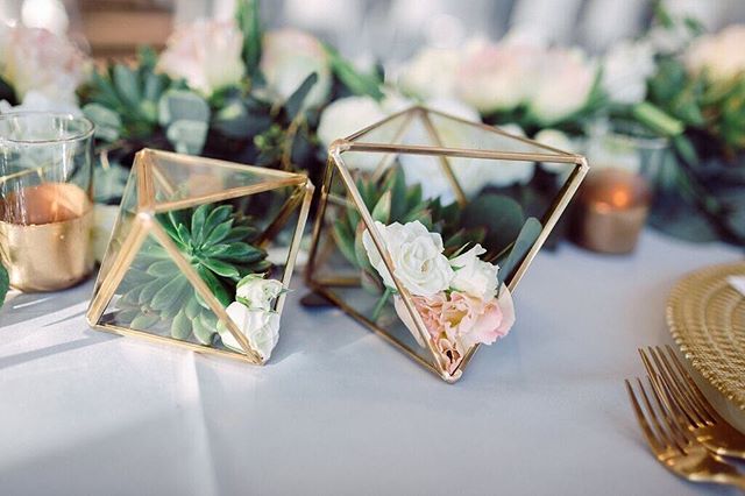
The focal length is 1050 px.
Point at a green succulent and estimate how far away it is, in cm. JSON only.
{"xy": [206, 257], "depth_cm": 56.1}
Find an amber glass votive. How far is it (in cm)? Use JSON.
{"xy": [611, 211], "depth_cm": 74.2}
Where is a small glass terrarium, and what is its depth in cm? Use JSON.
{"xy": [434, 231], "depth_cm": 57.5}
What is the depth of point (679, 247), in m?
0.788
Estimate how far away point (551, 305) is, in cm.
67.8
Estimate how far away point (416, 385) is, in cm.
57.9
